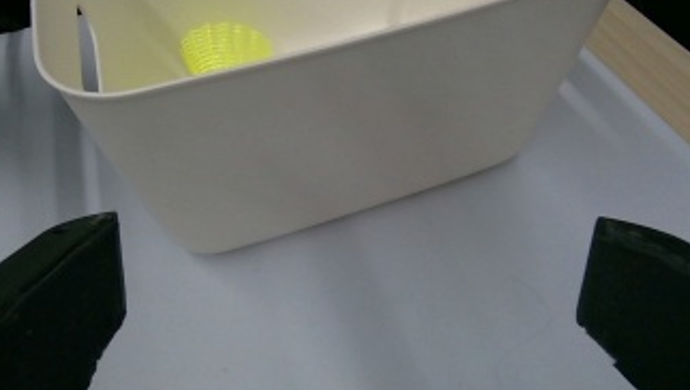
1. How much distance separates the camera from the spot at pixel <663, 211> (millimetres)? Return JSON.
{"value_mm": 304}
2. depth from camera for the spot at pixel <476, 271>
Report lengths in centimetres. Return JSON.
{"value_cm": 27.8}
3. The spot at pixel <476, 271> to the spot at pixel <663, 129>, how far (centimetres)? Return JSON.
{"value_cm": 18.0}
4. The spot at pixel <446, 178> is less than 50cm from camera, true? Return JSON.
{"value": true}
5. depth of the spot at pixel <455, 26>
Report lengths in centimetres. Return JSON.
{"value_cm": 18.1}
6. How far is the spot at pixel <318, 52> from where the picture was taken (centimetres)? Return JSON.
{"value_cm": 16.4}
